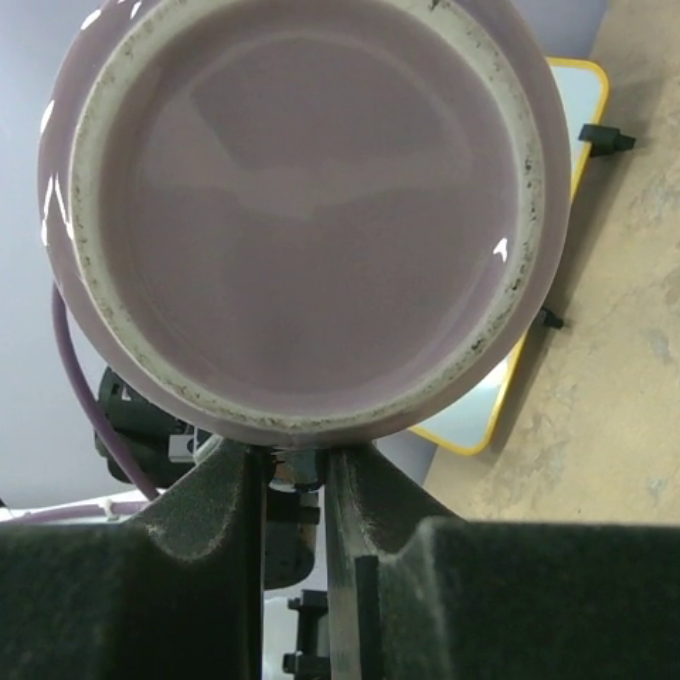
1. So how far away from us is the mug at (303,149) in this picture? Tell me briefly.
Looking through the camera, the mug at (303,149) is about 9.1 cm away.
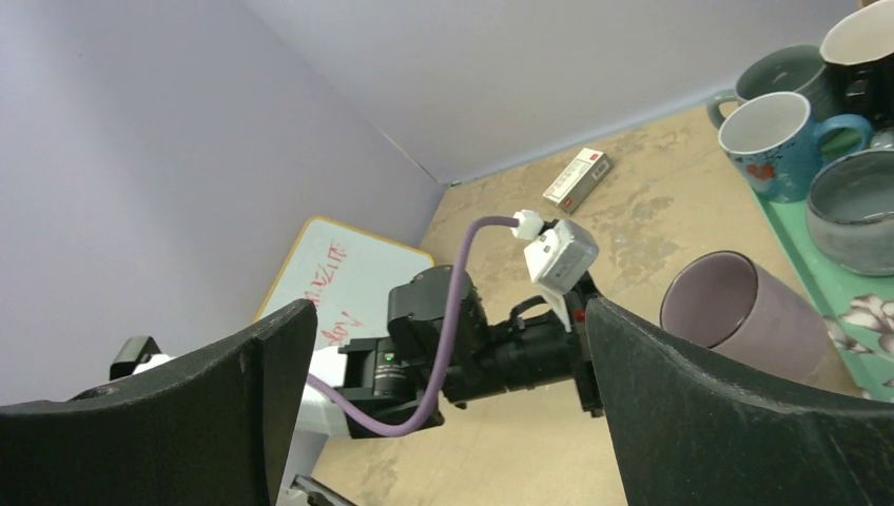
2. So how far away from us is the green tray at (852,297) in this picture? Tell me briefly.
Looking through the camera, the green tray at (852,297) is about 41.3 cm away.
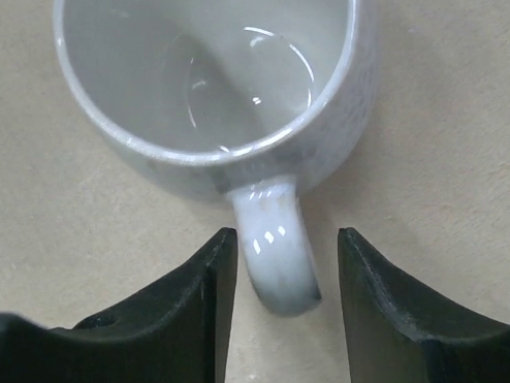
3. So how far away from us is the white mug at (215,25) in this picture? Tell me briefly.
Looking through the camera, the white mug at (215,25) is about 16.3 cm away.
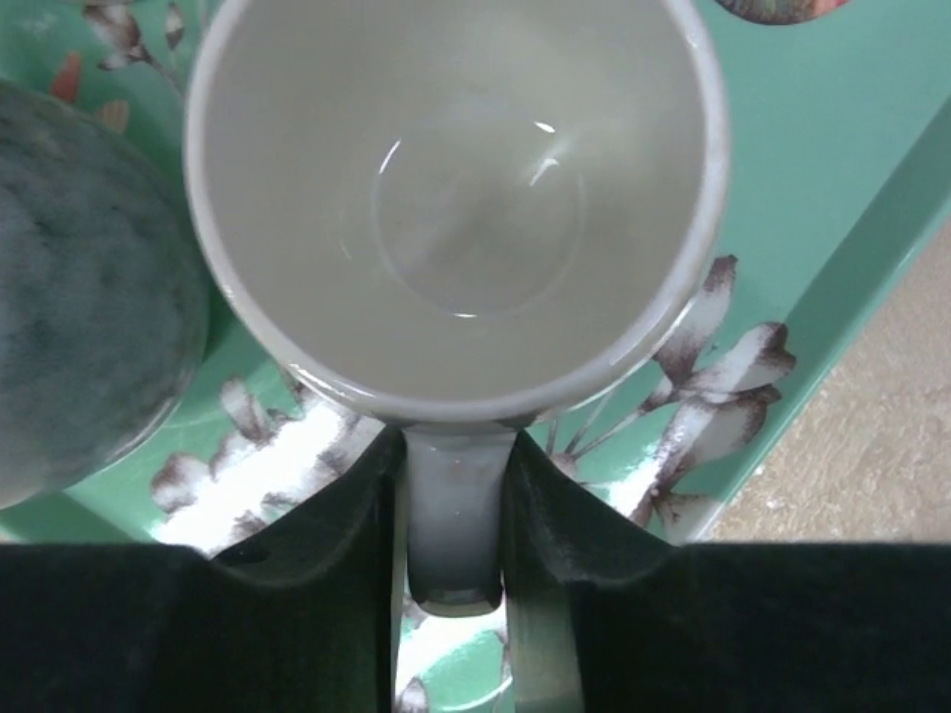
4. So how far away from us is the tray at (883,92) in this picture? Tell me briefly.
Looking through the camera, the tray at (883,92) is about 16.4 cm away.
